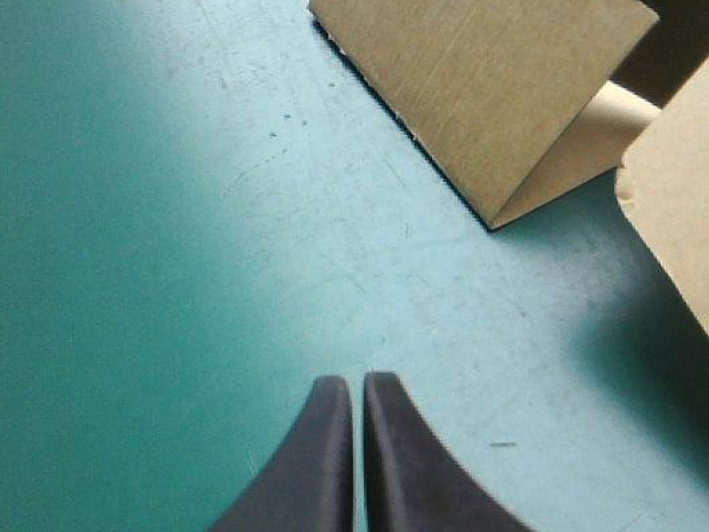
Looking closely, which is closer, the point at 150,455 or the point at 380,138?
the point at 150,455

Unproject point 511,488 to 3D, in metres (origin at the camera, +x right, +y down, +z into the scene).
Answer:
(0.053, 0.075, 0.228)

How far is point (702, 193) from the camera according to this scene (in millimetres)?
189

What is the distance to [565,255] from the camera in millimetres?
272

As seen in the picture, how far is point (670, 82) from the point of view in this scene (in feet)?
0.983

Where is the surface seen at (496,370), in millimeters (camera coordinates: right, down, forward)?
(53, 39, 250)

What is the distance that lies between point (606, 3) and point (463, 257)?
0.354 feet

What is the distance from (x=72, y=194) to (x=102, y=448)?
132mm

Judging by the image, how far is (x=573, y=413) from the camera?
0.783 feet

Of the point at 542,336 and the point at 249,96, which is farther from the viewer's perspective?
the point at 249,96

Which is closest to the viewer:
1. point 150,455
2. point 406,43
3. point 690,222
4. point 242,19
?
point 690,222

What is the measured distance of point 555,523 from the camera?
0.725 feet

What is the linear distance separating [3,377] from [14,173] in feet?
0.377

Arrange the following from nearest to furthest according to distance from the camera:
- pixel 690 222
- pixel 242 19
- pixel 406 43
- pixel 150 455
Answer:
pixel 690 222 < pixel 150 455 < pixel 406 43 < pixel 242 19

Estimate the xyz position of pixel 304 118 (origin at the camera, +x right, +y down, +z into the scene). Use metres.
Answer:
(-0.025, -0.075, 0.331)

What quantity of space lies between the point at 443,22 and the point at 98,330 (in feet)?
0.650

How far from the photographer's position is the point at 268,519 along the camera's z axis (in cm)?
7.4

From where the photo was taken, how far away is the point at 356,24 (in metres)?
0.334

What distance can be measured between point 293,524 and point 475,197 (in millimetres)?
228

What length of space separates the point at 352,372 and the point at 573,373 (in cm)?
8.2

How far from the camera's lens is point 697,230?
19.2 cm

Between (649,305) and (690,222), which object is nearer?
(690,222)

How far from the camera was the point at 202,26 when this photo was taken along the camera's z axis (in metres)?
0.379
